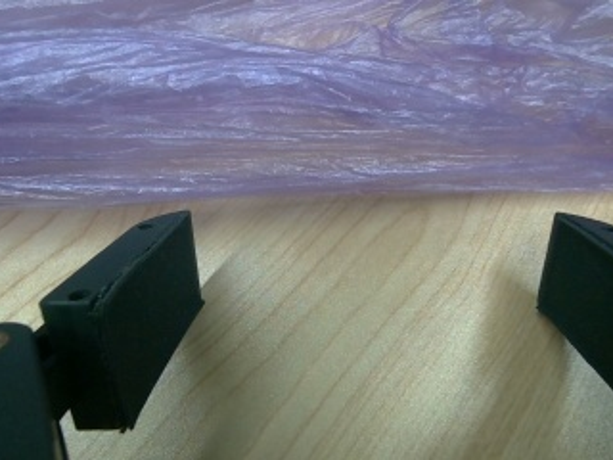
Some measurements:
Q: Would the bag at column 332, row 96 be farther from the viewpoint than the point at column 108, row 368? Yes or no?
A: Yes.
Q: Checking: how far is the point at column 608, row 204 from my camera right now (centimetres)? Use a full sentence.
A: The distance from the camera to the point at column 608, row 204 is 10.6cm.
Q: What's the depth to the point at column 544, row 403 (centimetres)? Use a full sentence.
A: The camera is separated from the point at column 544, row 403 by 8.6cm.
